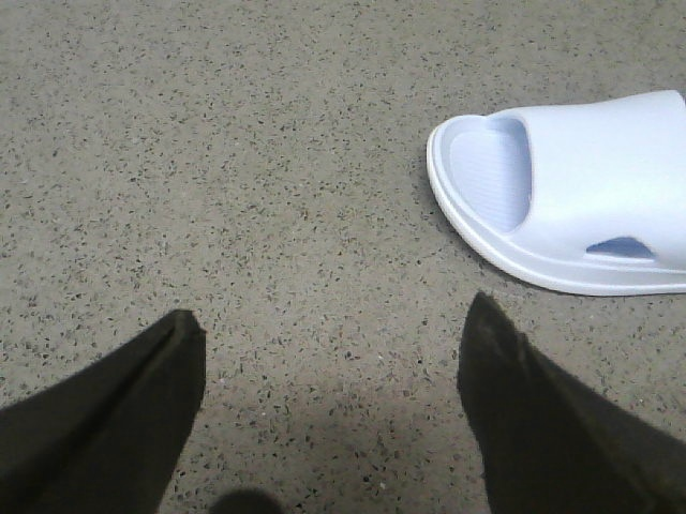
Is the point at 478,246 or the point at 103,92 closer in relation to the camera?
the point at 478,246

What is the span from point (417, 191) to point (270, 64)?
133 millimetres

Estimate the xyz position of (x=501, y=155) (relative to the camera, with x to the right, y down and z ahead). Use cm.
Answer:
(8.6, -4.3, 29.0)

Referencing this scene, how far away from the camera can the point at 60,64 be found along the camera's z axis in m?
0.33

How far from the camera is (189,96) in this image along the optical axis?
0.33 metres

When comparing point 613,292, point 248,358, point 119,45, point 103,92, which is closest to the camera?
point 248,358

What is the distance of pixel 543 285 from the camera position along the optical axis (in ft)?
0.85

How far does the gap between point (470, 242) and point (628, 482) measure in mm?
202

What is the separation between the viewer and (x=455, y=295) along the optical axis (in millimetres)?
263

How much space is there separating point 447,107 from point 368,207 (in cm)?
9.4

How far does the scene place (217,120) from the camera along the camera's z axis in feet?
1.04

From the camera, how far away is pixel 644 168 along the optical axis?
9.65 inches

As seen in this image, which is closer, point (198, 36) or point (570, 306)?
point (570, 306)

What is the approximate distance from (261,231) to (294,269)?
0.094 feet

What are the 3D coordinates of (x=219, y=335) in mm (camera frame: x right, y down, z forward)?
(-58, 48, 245)

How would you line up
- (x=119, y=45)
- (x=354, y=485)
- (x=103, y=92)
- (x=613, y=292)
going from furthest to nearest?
1. (x=119, y=45)
2. (x=103, y=92)
3. (x=613, y=292)
4. (x=354, y=485)

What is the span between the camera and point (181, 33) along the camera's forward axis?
35.6cm

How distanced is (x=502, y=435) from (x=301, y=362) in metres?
0.15

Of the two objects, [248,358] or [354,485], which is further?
[248,358]

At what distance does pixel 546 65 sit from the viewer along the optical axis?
35.8 cm

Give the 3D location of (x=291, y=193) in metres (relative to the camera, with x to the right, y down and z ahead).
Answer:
(-0.029, -0.022, 0.290)

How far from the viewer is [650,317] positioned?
263mm

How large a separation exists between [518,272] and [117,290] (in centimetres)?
19.5
